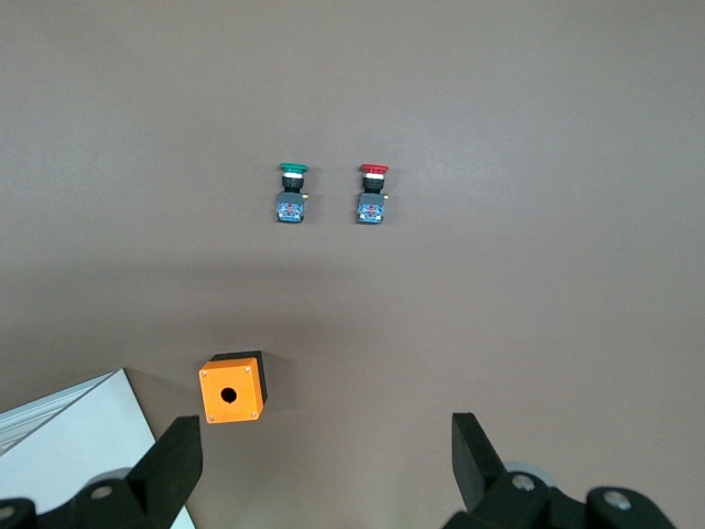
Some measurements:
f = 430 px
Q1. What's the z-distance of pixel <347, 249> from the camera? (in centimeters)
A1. About 61.2 cm.

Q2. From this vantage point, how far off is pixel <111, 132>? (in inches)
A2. About 23.3 in.

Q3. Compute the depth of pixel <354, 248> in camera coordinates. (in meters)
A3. About 0.611 m.

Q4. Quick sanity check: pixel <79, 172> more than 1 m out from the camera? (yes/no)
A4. No.

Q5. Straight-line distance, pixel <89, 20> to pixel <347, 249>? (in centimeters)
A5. About 46.6 cm.

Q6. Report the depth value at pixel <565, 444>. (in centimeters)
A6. About 65.3 cm.

